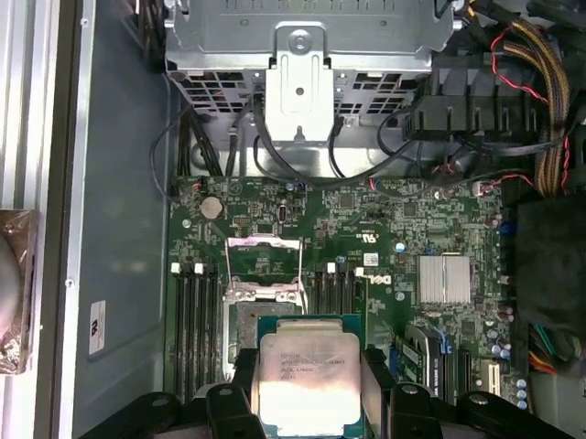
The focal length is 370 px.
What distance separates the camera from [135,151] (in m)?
0.263

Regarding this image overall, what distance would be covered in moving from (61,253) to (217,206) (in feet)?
0.513

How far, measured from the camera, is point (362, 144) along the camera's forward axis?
1.147 feet

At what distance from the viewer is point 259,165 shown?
1.131 ft

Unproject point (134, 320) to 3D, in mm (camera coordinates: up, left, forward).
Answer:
(-72, 117, 270)

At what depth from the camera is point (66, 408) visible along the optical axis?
178mm

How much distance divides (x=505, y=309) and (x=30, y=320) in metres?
0.446

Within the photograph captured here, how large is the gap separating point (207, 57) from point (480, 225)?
271 mm

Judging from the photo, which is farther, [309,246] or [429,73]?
[309,246]

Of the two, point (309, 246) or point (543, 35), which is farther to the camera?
point (309, 246)

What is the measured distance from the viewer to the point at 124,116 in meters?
0.243

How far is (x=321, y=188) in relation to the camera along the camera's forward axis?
1.051 feet

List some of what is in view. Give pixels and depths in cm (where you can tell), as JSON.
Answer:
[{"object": "large central window", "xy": [265, 241]}, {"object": "motherboard", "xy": [384, 238], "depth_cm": 33.0}]

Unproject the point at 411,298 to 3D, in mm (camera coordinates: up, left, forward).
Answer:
(-67, -108, 325)

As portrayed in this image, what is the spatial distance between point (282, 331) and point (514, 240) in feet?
0.849

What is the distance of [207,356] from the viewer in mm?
323

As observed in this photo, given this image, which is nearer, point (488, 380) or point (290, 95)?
point (290, 95)

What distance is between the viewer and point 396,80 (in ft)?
0.899
